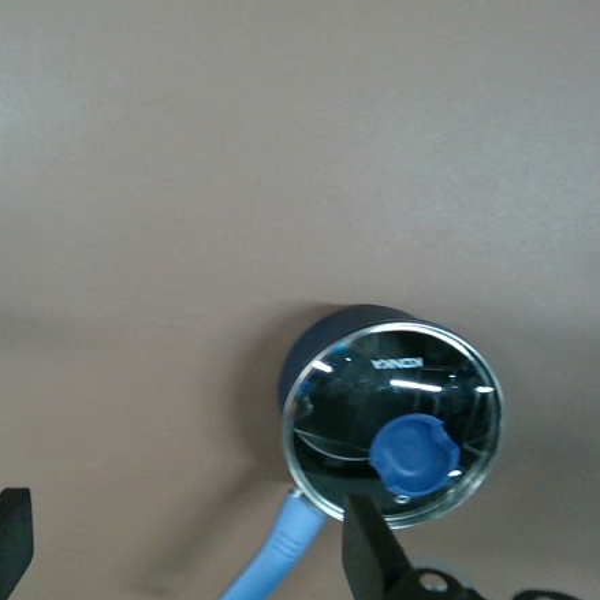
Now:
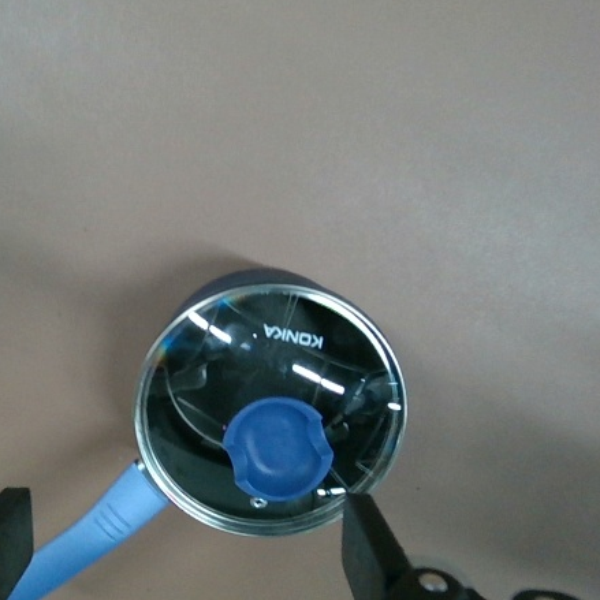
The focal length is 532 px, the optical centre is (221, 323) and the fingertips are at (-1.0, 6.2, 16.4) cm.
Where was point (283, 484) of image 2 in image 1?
[425, 480]
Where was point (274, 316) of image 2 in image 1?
[378, 351]
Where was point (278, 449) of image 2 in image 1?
[411, 454]
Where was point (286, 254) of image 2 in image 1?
[363, 291]
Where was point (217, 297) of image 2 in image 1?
[330, 348]
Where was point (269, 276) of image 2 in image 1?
[361, 317]
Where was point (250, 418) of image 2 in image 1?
[385, 437]
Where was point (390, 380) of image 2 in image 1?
[478, 371]
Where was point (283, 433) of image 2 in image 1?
[413, 441]
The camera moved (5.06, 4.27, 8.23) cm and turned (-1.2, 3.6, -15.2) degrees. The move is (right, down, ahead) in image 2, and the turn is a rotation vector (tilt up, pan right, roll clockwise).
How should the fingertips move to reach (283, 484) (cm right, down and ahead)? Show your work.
In image 1: (425, 480)
Lens distortion: small
Corrected for the turn = (425, 480) rotated by (1.2, -3.6, 15.2) degrees = (342, 508)
Parallax in x = 342 - 283 = 59 px
Pixels from centre = 342 - 221 = 121 px
Depth = (focal length * move right - pixels from centre * move ahead) / parallax = (532 * 5.06 - 121 * 8.23) / 59 = (2691.92 - 995.83) / 59 = 1696.09 / 59 = 28.7 cm
Right of the camera = (x - centre x) * depth / focal length = (283 - 221) * 28.7 / 532 = 3.3 cm
Down from the camera = (y - centre y) * depth / focal length = (484 - 323) * 28.7 / 532 = 8.7 cm
Offset = (right, down, depth) - fingertips = (3.3, 8.7, 28.7) - (-1.0, 6.2, 16.4) = (4.3, 2.5, 12.3) cm
Would the fingertips close on that exact spot? no
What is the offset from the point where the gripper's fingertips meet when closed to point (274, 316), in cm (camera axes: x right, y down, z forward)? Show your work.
In image 1: (378, 351)
Lens distortion: small
Corrected for the turn = (378, 351) rotated by (1.2, -3.6, 15.2) degrees = (331, 375)
Parallax in y = 375 - 316 = 59 px
Pixels from centre = 375 - 323 = 52 px
Depth = (focal length * move down - pixels from centre * move ahead) / parallax = (532 * 4.27 - 52 * 8.23) / 59 = (2271.64 - 427.96) / 59 = 1843.68 / 59 = 31.2 cm
Right of the camera = (x - centre x) * depth / focal length = (274 - 221) * 31.2 / 532 = 3.1 cm
Down from the camera = (y - centre y) * depth / focal length = (316 - 323) * 31.2 / 532 = -0.4 cm
Offset = (right, down, depth) - fingertips = (3.1, -0.4, 31.2) - (-1.0, 6.2, 16.4) = (4.1, -6.6, 14.8) cm
Would the fingertips close on that exact spot? no
